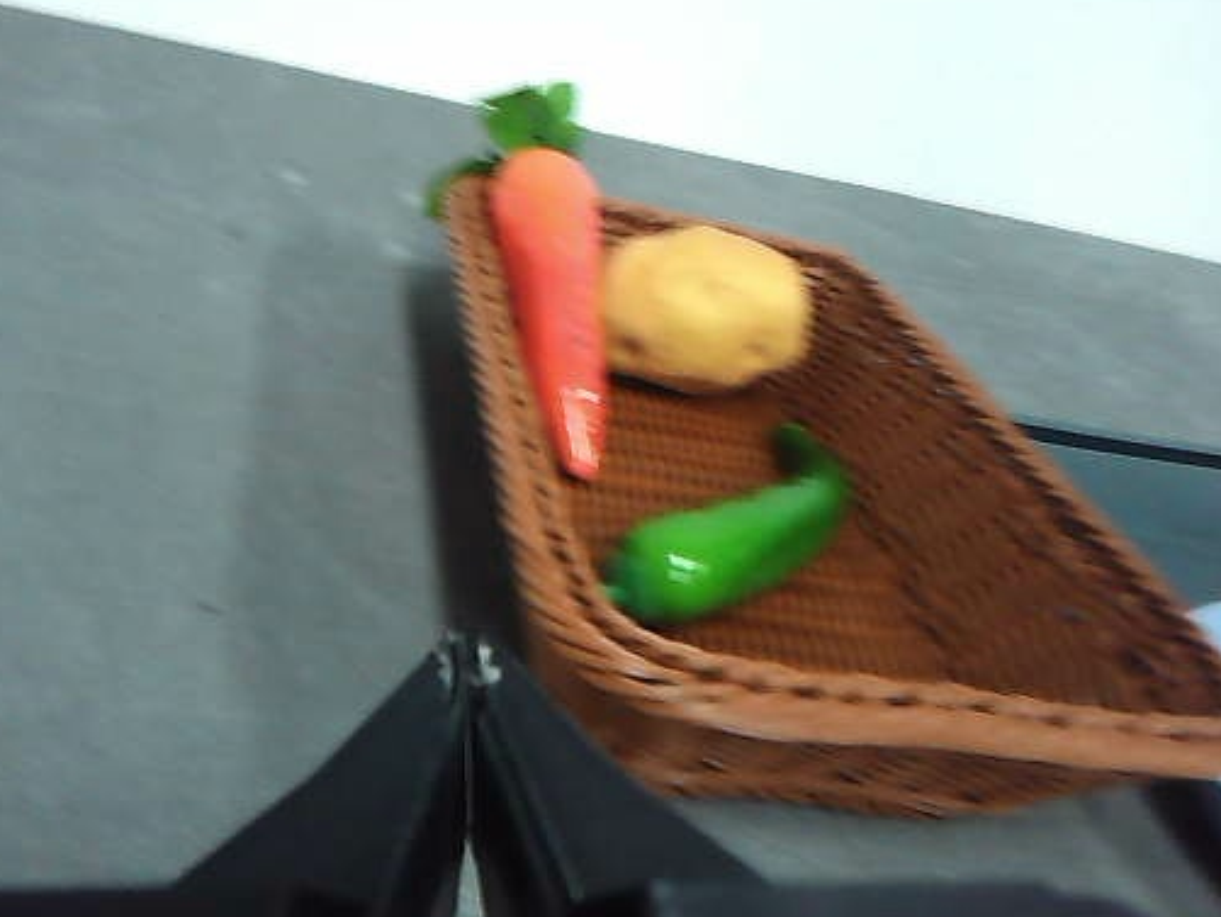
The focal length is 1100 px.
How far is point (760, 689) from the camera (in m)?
0.232
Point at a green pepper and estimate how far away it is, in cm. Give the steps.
Position in the image: (735, 550)
Edge pixels: (709, 505), (765, 590)
Apparent size = sqrt((765 - 709)^2 + (590 - 505)^2) = 102 px
Physical size ≈ 2.9 cm
Distance from the camera = focal length * physical size / apparent size = 1100 * 2.9 / 102 = 31.3 cm
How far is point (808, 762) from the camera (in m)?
0.269
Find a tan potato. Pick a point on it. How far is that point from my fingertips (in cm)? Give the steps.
Where the fingertips would meet: pixel (467, 674), depth ≈ 13.3 cm
Tan potato: pixel (711, 305), depth ≈ 41.2 cm
Ahead = object depth - fingertip depth = 41.2 - 13.3 = 27.9 cm
Right of the fingertips ≈ 9.1 cm
Down from the fingertips ≈ -8.2 cm
Distance = sqrt(ahead^2 + right^2 + down^2) = sqrt(27.9^2 + 9.1^2 + (-8.2)^2) = 30.5 cm
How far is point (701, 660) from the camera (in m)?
0.230
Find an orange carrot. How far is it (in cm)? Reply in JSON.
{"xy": [553, 302], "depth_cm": 39.1}
